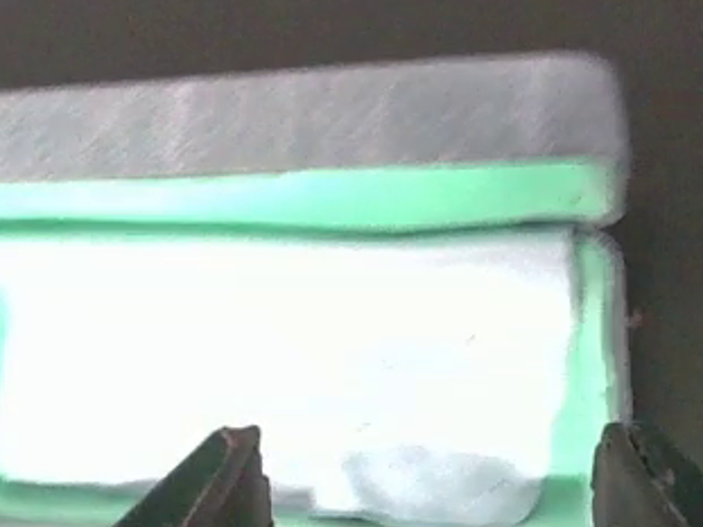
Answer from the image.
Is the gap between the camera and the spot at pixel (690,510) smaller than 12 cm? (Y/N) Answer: Y.
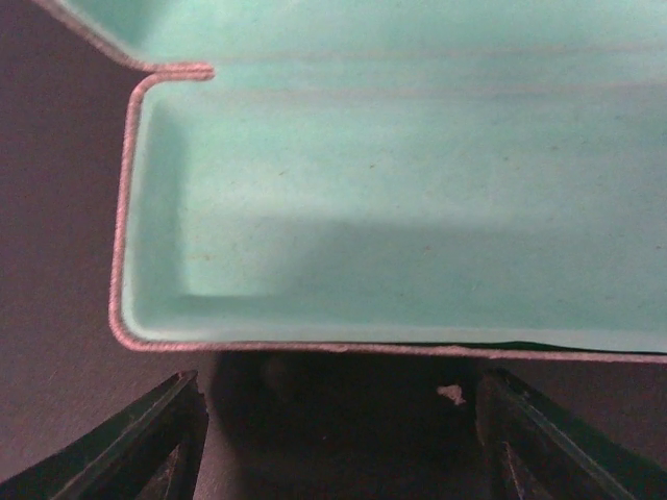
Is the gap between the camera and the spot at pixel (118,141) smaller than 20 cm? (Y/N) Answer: Y.
